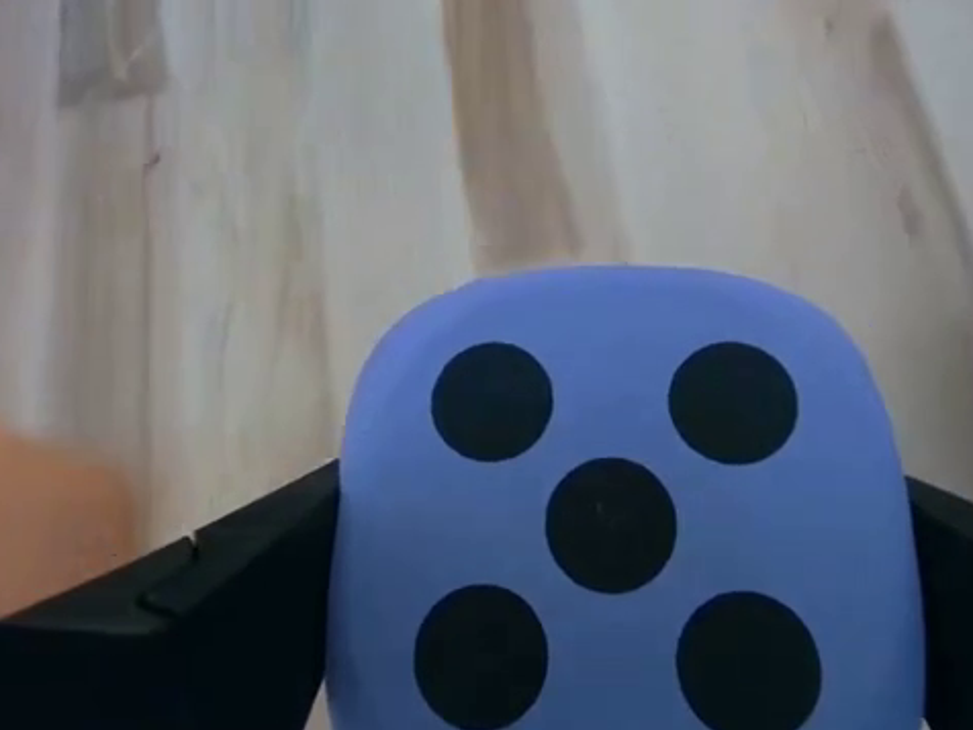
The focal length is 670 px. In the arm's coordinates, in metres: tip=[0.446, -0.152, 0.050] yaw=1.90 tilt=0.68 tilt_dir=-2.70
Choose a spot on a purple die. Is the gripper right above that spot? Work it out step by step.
Purple die: at (626, 551)
Where the gripper would land: (608, 483)
Offset right in the image ≈ 0.002 m
Offset up in the image ≈ -0.011 m
Image right, in the arm's axes = (cos(yaw), sin(yaw)) = (cos(1.90), sin(1.90)) = (-0.323, 0.946)
Image up, in the arm's axes = (-sin(yaw), cos(yaw)) = (-0.946, -0.323)
Move = offset right × image right + offset up × image up = 0.002 × (-0.323, 0.946) + (-0.011) × (-0.946, -0.323) = (0.010, 0.005) m
Target = tip + move = (0.446, -0.152) + (0.010, 0.005) = (0.456, -0.147) m
Distance to move = √(0.010² + 0.005²) = 0.011 m
Lined up (within 0.02 m)? 0.011 < 0.02, so yes
